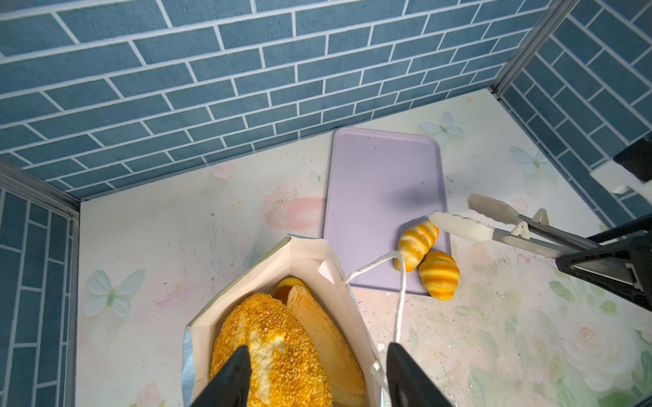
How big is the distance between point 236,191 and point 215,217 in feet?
0.238

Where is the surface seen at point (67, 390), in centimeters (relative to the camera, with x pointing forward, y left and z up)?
(41.9, 46.3, -28.7)

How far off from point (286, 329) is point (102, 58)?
1.468 feet

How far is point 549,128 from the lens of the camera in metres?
0.635

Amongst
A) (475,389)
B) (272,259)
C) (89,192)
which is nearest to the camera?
(272,259)

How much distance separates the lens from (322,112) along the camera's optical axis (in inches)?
22.79

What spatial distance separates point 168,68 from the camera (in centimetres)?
37.8

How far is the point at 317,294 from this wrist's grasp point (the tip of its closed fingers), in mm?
192

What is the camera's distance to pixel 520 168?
0.591 metres

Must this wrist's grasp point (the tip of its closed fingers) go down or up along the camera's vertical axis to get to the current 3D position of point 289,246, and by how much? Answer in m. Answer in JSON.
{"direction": "up", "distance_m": 0.027}

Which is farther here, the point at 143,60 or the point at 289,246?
the point at 143,60

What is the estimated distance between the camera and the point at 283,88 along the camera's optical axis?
0.481 meters

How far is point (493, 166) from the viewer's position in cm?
59.0

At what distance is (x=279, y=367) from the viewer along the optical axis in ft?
0.668

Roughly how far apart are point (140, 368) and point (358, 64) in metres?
0.694

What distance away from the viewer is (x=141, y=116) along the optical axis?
42.7cm

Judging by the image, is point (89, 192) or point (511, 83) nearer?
point (89, 192)

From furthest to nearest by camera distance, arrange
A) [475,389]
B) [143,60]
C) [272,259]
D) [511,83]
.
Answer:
[511,83]
[475,389]
[143,60]
[272,259]

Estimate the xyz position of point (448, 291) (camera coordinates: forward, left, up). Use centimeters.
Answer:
(42.3, -24.1, -12.0)

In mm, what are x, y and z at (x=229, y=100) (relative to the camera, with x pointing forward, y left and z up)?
(462, 180, 230)

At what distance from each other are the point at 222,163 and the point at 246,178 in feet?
0.240

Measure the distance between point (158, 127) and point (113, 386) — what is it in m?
0.449

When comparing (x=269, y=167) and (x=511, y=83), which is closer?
(x=269, y=167)

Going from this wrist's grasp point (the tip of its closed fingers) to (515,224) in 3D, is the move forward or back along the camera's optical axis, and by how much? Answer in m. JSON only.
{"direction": "forward", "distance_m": 0.240}

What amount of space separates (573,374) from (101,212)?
3.280 ft

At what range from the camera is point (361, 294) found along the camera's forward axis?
457 mm

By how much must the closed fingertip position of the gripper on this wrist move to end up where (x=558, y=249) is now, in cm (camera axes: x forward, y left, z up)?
(19.1, -30.0, 2.0)
